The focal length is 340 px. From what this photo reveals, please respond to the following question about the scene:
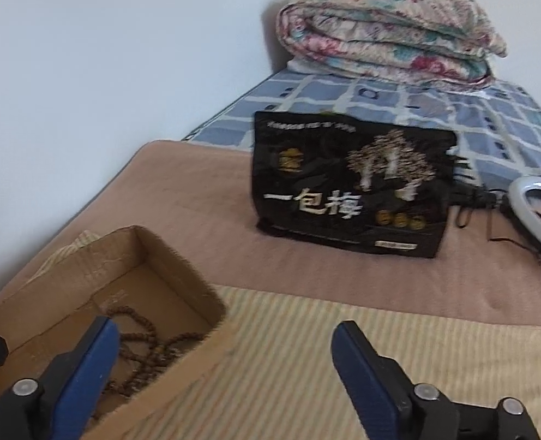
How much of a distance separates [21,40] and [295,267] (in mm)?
476

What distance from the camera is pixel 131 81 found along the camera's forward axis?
21.31 inches

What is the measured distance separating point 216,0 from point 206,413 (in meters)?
0.861

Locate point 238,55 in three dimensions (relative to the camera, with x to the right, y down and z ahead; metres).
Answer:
(-0.079, -0.465, 0.869)

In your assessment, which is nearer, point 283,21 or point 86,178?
point 86,178

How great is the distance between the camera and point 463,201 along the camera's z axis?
44.4 centimetres

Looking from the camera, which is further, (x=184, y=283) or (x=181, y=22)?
(x=181, y=22)

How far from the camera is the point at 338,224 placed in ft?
1.267

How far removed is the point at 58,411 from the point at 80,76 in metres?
0.526

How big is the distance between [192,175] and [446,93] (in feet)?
2.750

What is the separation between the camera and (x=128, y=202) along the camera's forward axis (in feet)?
1.621

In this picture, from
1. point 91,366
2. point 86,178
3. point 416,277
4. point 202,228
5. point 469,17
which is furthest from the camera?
point 469,17

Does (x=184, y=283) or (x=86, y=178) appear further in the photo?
(x=86, y=178)

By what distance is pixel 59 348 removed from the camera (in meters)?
0.282

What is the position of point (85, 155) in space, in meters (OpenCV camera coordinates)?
(-0.300, -0.110, 0.486)

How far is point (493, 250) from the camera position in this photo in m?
0.378

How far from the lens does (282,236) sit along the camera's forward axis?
42.1cm

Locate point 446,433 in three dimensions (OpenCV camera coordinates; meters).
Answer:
(0.044, 0.049, 0.060)

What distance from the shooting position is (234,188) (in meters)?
0.508

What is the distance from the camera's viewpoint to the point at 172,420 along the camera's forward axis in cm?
24.0

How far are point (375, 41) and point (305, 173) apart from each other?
0.788m

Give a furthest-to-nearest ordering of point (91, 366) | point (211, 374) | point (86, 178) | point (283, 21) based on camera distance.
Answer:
point (283, 21)
point (86, 178)
point (211, 374)
point (91, 366)

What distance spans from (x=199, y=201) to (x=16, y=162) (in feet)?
0.919
